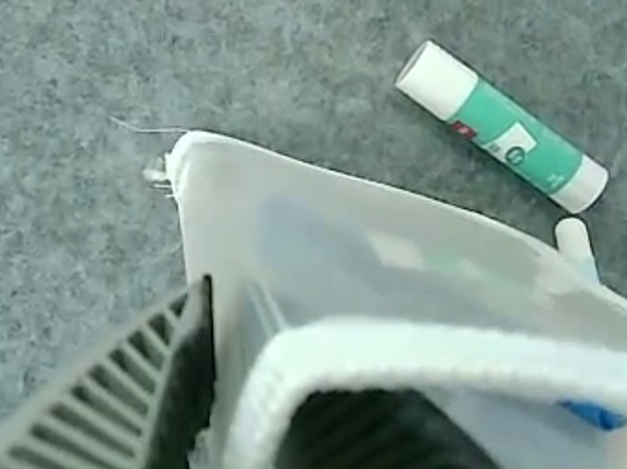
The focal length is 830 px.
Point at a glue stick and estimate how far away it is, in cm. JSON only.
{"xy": [501, 128], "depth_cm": 27.2}
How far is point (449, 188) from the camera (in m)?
0.283
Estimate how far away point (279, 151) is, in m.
0.268
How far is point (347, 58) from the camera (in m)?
0.276
